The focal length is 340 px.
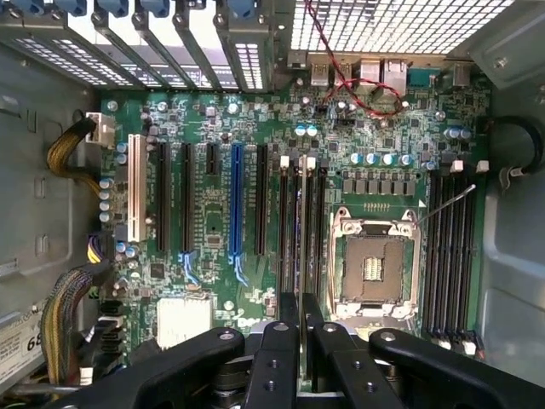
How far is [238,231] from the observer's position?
10.81 inches

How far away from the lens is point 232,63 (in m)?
0.21

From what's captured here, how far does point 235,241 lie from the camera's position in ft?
0.91

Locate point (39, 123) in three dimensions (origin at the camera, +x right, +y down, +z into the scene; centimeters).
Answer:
(-15.2, -5.6, 21.7)

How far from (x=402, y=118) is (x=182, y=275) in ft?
0.74

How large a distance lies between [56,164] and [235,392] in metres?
0.19

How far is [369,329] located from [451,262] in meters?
0.09

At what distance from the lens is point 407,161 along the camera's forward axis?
0.889ft

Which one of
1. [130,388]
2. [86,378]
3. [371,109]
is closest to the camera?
[130,388]

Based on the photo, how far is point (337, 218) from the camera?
0.28 m

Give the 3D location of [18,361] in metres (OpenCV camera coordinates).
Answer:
(-0.159, 0.096, 0.208)

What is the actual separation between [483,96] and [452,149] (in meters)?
0.05

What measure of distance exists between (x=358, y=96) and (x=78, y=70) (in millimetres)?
209

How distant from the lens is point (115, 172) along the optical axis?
0.908ft

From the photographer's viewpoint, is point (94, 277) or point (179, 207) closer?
point (94, 277)

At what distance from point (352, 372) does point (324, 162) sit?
192 millimetres

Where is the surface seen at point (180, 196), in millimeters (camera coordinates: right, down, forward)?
(-77, -10, 282)

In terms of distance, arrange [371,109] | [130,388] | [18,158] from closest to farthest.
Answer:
1. [130,388]
2. [18,158]
3. [371,109]

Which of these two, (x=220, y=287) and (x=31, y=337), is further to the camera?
(x=220, y=287)

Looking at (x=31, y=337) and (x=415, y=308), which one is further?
(x=415, y=308)

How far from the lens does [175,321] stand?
278 mm

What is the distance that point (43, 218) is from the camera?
225 mm

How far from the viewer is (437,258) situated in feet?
0.92
